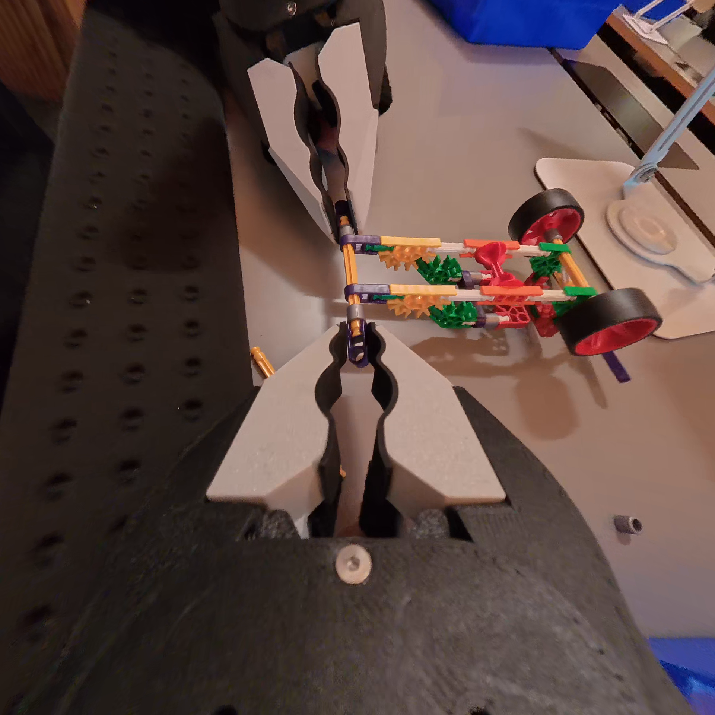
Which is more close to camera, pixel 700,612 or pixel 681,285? Pixel 700,612.
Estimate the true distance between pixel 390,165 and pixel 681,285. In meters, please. About 0.299 metres.
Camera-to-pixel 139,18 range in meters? About 0.247 metres.
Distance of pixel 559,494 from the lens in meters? About 0.064 metres.
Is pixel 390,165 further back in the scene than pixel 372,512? Yes.
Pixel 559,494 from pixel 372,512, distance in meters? About 0.107 metres.
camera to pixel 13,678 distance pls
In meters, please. About 0.094 metres.
